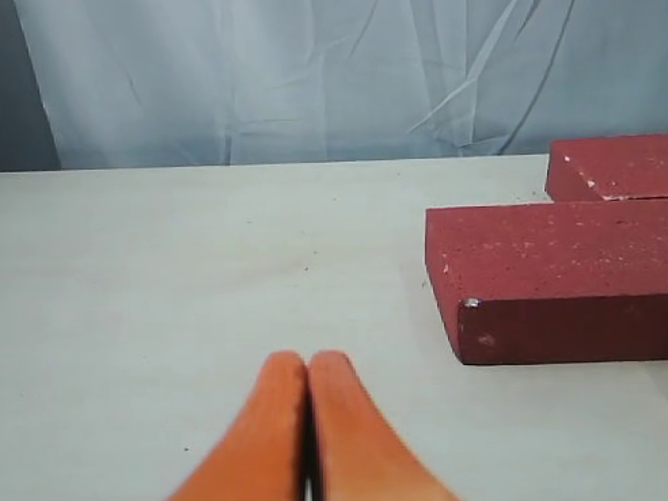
| brick (x, y) | 573,284 |
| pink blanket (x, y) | no pink blanket in view |
